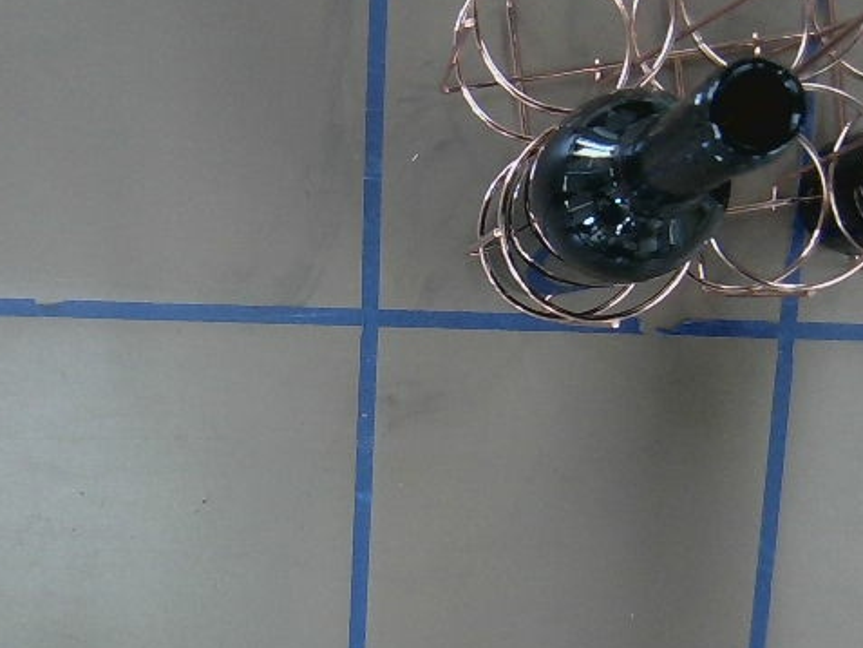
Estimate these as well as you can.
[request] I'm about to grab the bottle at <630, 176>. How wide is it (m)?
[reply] That'd be about 0.060m.
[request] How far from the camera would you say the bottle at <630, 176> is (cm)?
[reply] Roughly 28.4cm from the viewpoint.
